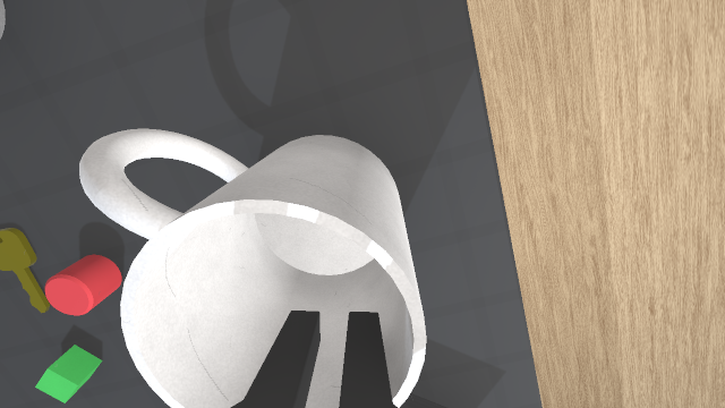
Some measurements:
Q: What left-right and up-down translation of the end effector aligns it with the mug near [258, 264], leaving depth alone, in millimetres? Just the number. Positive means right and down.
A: (-39, -2)
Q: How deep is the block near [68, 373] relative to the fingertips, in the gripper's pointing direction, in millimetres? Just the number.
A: 66
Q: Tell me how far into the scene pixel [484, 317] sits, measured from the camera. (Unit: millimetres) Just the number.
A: 188
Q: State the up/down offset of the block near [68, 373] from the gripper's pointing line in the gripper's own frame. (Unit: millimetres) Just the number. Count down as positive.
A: 70
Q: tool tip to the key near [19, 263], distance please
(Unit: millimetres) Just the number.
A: 188
